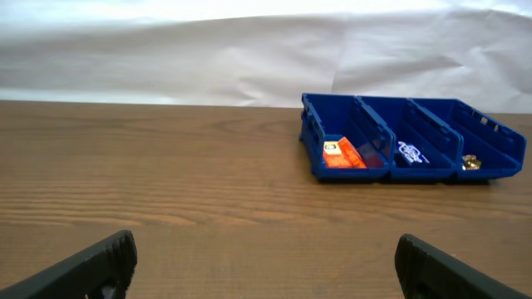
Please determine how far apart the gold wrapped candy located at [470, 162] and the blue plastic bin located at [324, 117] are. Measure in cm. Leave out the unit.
24.5

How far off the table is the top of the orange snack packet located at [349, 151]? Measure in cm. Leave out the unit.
3.8

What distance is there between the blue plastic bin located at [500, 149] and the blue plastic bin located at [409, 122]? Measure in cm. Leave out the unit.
13.2

